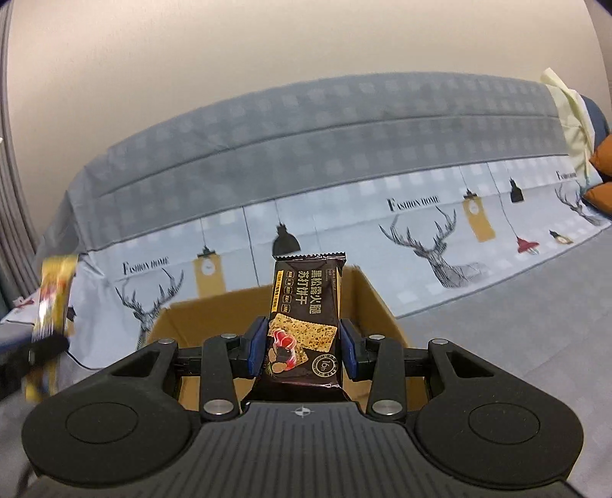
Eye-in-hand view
Estimate the camera's range to the surface at (292, 336). In mm, please. -> Depth: 131 mm.
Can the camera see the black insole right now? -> no
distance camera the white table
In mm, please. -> There isn't a white table in this view.
Point to the deer-print cover, then give the depth in mm. -> (432, 245), 563 mm
